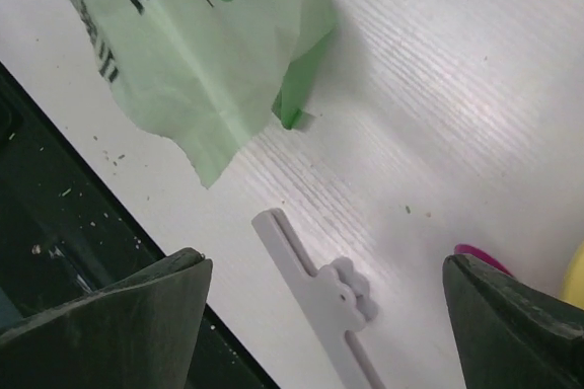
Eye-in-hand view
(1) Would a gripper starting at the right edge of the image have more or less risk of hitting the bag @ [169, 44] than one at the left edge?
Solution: Less
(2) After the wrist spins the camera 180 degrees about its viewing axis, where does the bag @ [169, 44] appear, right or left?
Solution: Right
